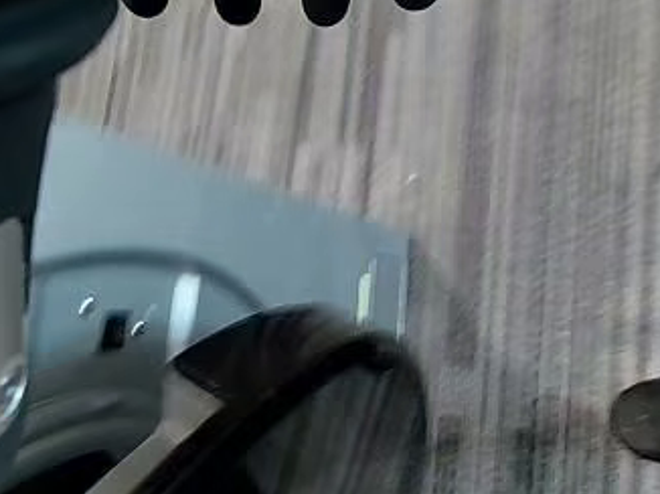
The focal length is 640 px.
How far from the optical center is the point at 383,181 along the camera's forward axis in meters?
0.671

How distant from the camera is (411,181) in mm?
658

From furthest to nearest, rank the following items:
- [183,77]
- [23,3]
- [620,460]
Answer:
[183,77]
[620,460]
[23,3]

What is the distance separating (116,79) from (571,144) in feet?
1.912

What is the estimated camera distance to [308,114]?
72.4cm

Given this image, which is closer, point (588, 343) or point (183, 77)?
point (588, 343)

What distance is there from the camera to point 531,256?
60.1cm

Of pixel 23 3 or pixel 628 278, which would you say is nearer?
pixel 23 3

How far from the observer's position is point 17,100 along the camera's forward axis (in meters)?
0.054

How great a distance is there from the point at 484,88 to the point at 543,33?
74 millimetres

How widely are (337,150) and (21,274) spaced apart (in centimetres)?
64.2

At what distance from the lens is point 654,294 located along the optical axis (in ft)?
1.838

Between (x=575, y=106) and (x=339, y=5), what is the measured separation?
476 millimetres

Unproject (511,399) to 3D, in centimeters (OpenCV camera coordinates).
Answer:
(15.9, 13.3, 59.5)

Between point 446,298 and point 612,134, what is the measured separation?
210 millimetres

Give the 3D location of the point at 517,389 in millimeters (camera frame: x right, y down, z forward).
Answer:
(164, 124, 594)

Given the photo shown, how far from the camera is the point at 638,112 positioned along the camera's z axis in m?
0.582

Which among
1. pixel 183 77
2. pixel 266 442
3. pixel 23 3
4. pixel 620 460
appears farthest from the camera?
pixel 183 77

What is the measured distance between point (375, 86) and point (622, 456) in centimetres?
41.3

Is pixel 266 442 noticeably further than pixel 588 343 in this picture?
No

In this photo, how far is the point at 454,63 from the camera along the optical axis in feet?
2.154

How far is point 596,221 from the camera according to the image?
0.584 m

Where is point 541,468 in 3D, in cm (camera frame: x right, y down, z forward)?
(17.8, 18.6, 58.0)
